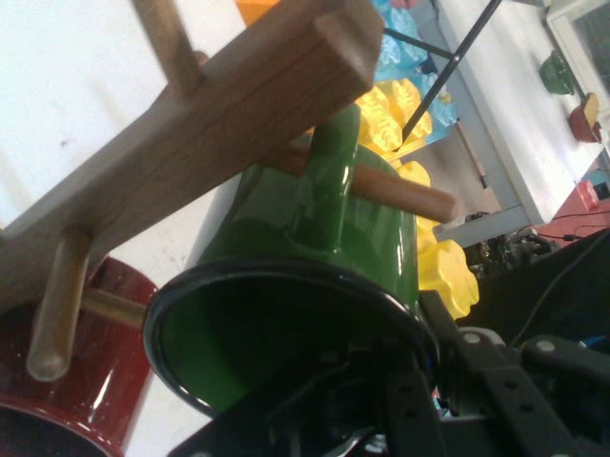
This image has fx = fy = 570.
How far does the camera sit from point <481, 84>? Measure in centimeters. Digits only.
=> 131.0
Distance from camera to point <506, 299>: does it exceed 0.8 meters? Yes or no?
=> yes
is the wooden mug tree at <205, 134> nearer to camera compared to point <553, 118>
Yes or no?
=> yes
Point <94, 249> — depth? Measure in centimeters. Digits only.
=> 19.1
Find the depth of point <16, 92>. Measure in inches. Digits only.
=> 16.0
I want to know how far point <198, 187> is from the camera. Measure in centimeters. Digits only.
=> 16.0
